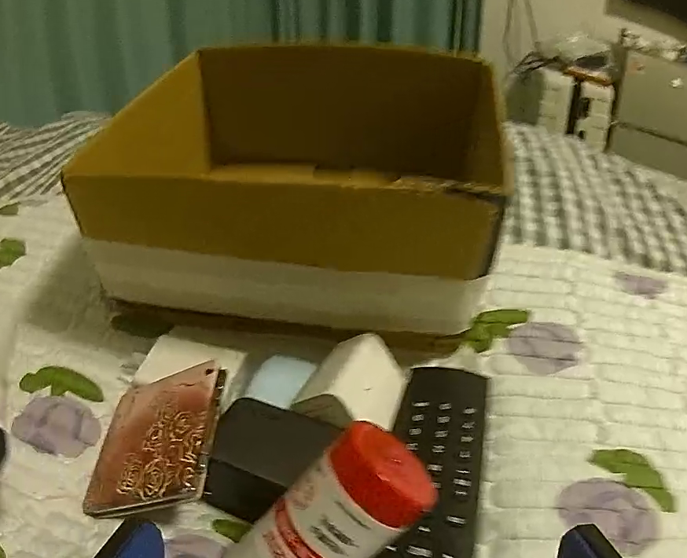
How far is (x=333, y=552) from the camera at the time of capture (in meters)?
0.128

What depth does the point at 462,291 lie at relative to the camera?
0.726 feet

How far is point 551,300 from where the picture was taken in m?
0.292

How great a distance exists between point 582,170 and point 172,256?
0.377 m

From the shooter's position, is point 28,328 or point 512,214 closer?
point 28,328

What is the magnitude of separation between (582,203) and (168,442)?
0.357 m

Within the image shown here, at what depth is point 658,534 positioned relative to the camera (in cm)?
15.4

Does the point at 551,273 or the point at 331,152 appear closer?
the point at 551,273

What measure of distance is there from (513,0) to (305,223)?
2055 millimetres

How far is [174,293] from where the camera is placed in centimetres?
24.8

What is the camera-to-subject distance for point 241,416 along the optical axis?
199 mm

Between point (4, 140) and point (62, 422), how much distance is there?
2.505 ft

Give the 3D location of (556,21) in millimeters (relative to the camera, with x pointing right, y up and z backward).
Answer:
(853, 1135, -1700)

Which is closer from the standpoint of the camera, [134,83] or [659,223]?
[659,223]

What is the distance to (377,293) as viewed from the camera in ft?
0.741

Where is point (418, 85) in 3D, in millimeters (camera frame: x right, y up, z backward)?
(52, 144, -333)

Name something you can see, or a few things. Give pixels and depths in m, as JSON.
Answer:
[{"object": "red cap", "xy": [382, 476], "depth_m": 0.128}, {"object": "black remote", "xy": [443, 551], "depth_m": 0.147}, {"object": "quilted floral bedspread", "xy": [678, 486], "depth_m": 0.176}, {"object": "black box", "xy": [262, 454], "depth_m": 0.184}, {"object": "cardboard box", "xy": [285, 187], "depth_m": 0.195}]

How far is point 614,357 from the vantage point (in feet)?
0.827
